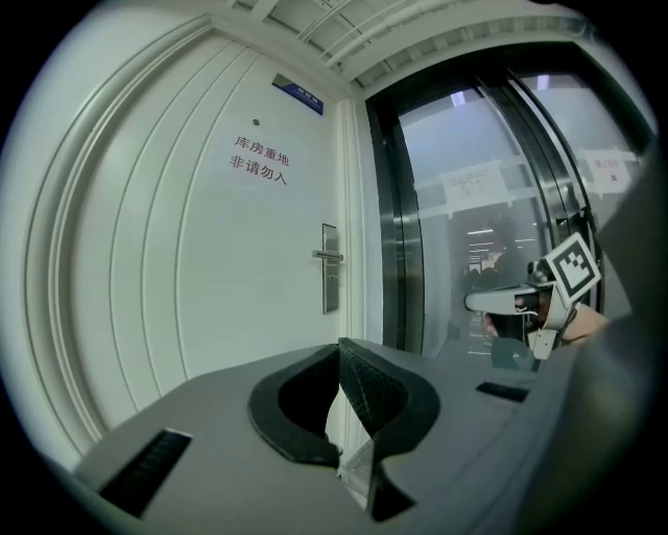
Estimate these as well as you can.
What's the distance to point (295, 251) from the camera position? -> roughly 19.3 in
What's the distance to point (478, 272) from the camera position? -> roughly 24.2 in
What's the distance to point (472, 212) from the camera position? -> roughly 25.0 in
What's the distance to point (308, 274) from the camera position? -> roughly 20.4 in
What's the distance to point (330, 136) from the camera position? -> roughly 25.8 in
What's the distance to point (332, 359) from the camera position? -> roughly 3.7 in
